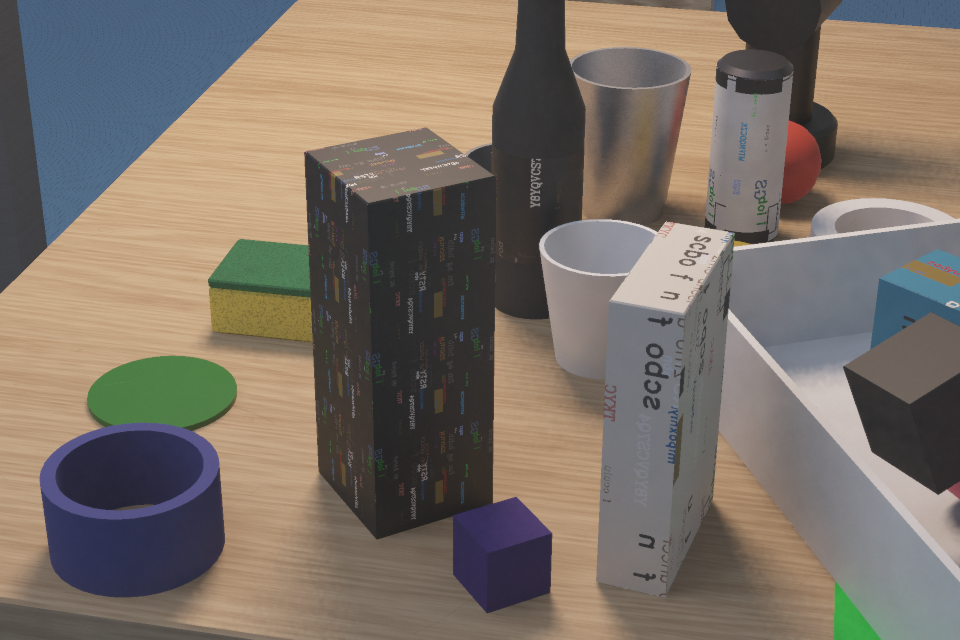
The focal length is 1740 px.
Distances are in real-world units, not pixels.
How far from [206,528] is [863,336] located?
1.521ft

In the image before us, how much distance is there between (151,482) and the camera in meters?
0.953

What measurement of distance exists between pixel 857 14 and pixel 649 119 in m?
2.755

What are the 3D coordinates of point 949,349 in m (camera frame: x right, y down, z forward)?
(0.234, 0.015, 0.868)

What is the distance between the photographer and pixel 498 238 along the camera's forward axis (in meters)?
1.141

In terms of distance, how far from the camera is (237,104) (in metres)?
1.498

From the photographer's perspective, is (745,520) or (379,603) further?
(745,520)

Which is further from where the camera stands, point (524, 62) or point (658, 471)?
point (524, 62)

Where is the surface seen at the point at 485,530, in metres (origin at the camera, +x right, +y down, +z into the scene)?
(0.003, 0.106, 0.876)

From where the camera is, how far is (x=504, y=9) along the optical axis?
173.2 centimetres

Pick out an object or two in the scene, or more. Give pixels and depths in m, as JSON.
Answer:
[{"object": "cube", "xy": [502, 554], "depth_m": 0.864}]

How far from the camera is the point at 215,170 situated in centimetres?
137.1

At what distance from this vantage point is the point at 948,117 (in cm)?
148.1

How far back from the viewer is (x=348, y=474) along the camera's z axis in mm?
946

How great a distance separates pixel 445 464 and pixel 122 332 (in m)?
0.303

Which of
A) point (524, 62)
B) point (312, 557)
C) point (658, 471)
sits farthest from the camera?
point (524, 62)

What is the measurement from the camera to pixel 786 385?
36.58 inches

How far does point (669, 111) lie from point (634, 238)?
170 millimetres
